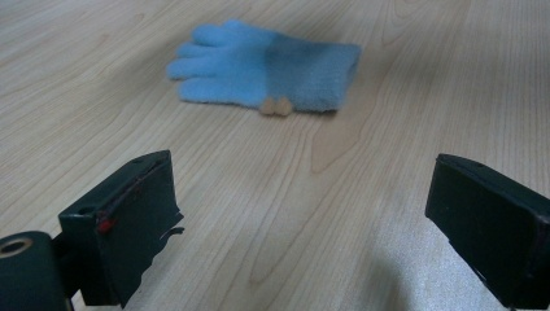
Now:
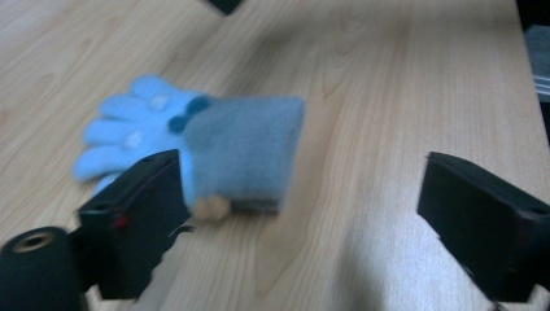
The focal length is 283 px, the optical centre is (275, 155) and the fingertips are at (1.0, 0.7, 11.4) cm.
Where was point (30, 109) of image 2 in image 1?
[125, 34]
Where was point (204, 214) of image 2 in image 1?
[270, 109]
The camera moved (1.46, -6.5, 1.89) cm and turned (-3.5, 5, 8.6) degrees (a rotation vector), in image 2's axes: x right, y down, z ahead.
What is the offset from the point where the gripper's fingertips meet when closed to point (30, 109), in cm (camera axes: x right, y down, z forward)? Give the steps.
Match in image 1: (125, 34)
Lens distortion: small
Without the rotation = (125, 34) rotated by (3.5, -5, -8.6) degrees = (67, 34)
Disparity in y = 34 - 109 = -75 px
Pixels from centre = 34 - 155 = -121 px
Depth = (focal length · move down - pixels from centre · move ahead) / disparity = (283 · (-6.5) - (-121) · 1.89) / (-75) = (-1839.5 - (-228.69)) / (-75) = -1610.81 / (-75) = 21.5 cm
Right of the camera ≈ -18.8 cm
Down from the camera ≈ -3.6 cm
Offset = (right, down, depth) - fingertips = (-18.8, -3.6, 21.5) - (1.0, 0.7, 11.4) = (-19.8, -4.3, 10.1) cm
Between the fingers? no
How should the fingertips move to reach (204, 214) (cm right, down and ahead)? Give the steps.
Match in image 1: (270, 109)
Lens distortion: small
Without the rotation = (270, 109) rotated by (3.5, -5, -8.6) degrees = (237, 94)
Disparity in y = 94 - 214 = -120 px
Pixels from centre = 94 - 155 = -61 px
Depth = (focal length · move down - pixels from centre · move ahead) / disparity = (283 · (-6.5) - (-61) · 1.89) / (-120) = (-1839.5 - (-115.29)) / (-120) = -1724.21 / (-120) = 14.4 cm
Right of the camera = (x - centre x) · depth / focal length = (204 - 275) · 14.4 / 283 = -3.6 cm
Down from the camera = (y - centre y) · depth / focal length = (214 - 155) · 14.4 / 283 = 3.0 cm
Offset = (right, down, depth) - fingertips = (-3.6, 3.0, 14.4) - (1.0, 0.7, 11.4) = (-4.6, 2.3, 3.0) cm
Between the fingers? no
